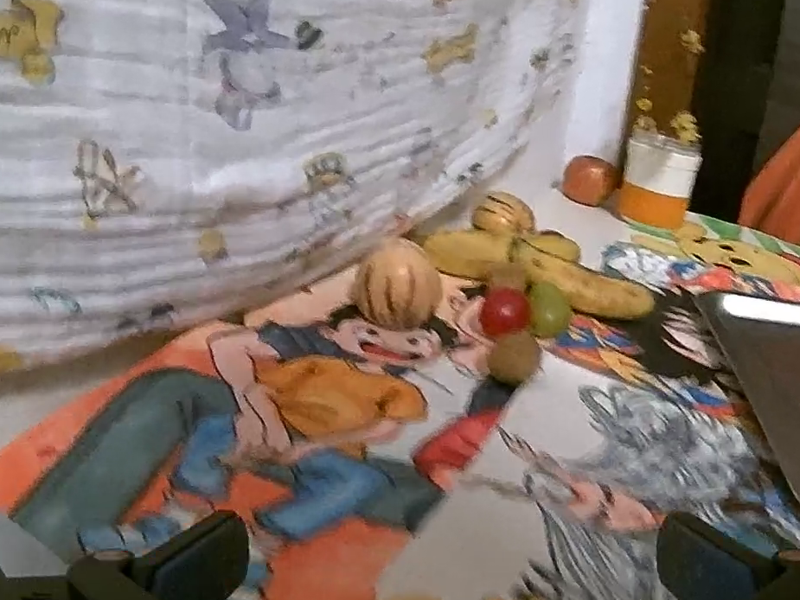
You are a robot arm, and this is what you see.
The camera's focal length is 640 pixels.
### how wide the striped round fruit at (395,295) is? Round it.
About 0.05m

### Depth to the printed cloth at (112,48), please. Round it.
About 0.18m

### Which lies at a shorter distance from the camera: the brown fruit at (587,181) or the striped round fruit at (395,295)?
The striped round fruit

